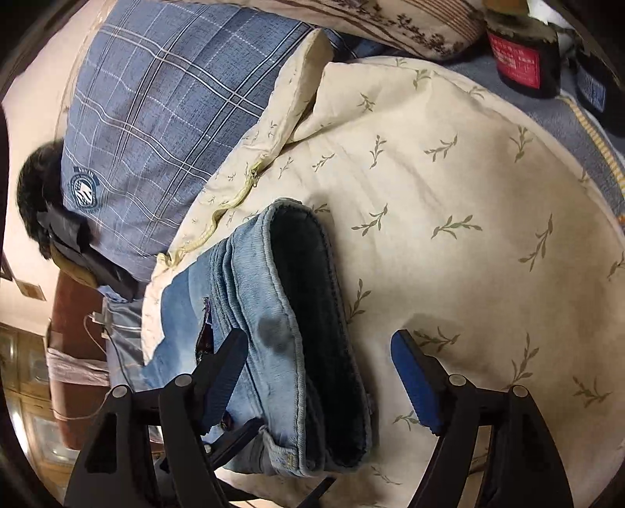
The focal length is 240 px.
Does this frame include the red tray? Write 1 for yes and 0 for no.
0

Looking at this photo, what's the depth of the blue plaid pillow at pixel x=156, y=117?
10.9 inches.

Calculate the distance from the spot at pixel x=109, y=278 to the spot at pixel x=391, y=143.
32.4 inches.

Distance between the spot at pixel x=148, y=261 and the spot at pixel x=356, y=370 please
25.2 inches.

